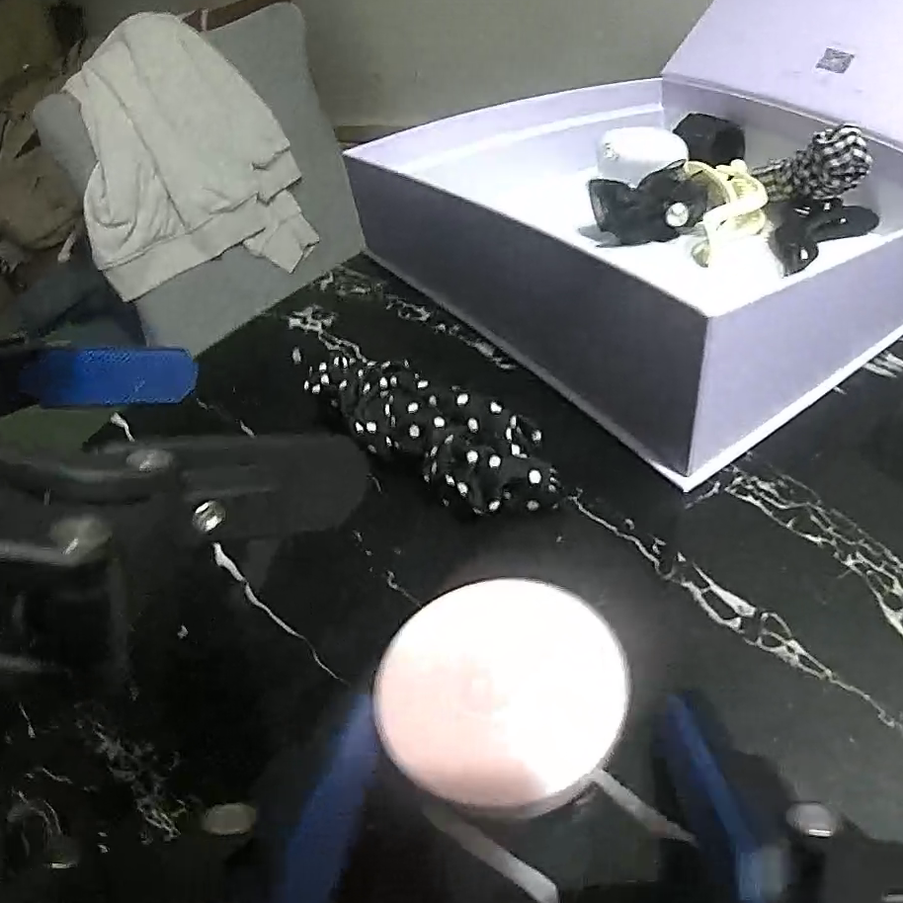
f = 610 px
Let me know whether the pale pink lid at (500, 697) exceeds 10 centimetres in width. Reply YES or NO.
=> NO
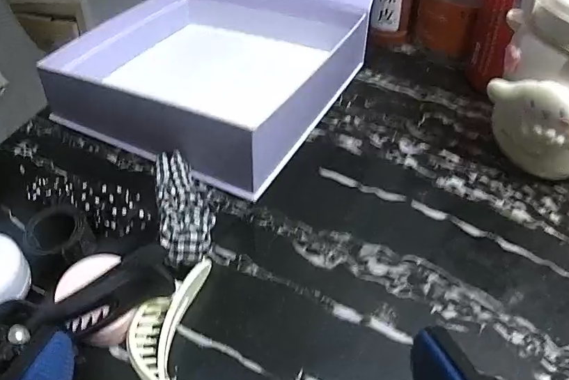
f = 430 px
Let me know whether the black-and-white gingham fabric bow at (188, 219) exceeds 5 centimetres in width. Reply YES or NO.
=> NO
